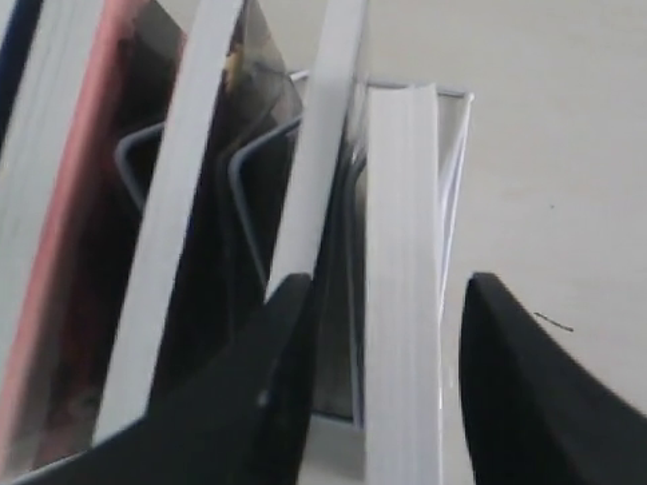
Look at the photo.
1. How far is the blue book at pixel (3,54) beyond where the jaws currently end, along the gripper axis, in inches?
3.5 inches.
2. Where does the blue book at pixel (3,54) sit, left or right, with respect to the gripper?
Left.
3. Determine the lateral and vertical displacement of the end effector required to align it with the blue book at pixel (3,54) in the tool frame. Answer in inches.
4.4 inches left; 1.2 inches up.
